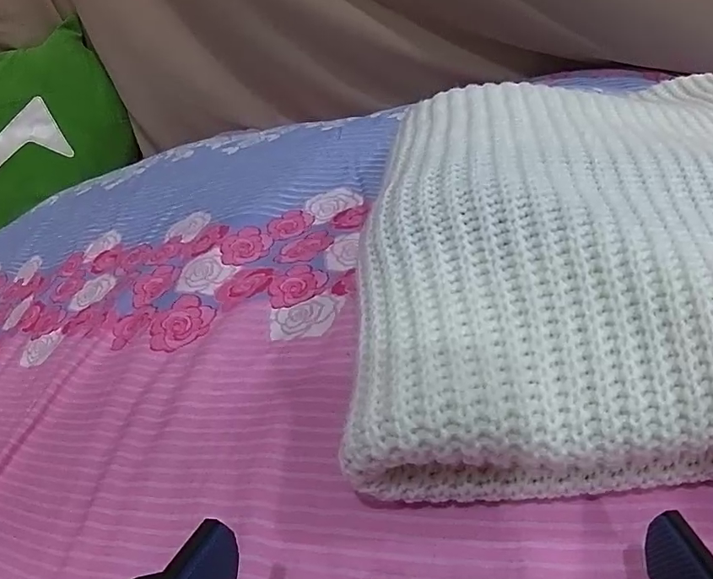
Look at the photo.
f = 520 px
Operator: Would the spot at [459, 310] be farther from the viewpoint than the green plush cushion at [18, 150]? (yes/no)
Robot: no
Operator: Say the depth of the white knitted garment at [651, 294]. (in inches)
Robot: 5.1 inches
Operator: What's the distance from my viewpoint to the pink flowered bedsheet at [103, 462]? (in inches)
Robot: 7.3 inches
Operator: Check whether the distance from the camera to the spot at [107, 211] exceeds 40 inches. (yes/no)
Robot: no
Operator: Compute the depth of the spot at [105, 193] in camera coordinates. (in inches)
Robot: 18.0 inches
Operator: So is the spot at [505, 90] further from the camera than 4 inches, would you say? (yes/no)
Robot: yes
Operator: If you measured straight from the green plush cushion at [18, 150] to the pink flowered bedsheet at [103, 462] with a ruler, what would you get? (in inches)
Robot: 21.2 inches
